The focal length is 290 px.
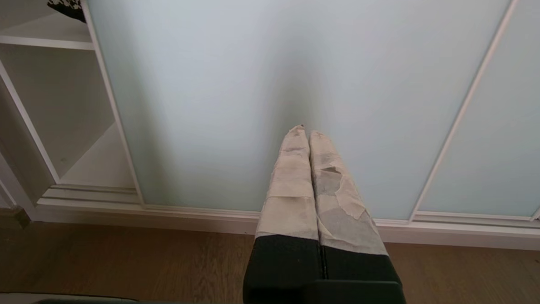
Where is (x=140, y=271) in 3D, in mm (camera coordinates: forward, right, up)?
(790, -347, -321)

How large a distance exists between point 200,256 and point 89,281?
0.28 m

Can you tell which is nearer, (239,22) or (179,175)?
(239,22)

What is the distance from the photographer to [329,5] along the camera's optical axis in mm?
527

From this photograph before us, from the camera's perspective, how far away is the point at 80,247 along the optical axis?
837mm

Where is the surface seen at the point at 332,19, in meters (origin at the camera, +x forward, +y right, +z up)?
(0.540, 0.116, 0.245)

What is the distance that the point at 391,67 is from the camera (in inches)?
23.00

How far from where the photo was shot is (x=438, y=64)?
572mm

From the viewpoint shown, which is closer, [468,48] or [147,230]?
[468,48]

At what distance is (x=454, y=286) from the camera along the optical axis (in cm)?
79.3

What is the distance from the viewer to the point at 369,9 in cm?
52.4

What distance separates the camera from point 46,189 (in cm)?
90.7

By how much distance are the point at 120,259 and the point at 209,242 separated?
241 millimetres

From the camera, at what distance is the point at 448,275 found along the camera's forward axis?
81.9 centimetres

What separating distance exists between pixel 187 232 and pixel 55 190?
426 millimetres

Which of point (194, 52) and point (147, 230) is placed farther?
point (147, 230)

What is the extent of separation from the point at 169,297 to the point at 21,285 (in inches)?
14.61

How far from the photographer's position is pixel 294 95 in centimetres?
63.6

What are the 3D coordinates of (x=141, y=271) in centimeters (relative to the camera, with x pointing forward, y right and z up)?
(79.1, -34.3, -32.1)

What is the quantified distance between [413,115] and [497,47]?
0.641 feet

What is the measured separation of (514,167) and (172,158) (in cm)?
89.6
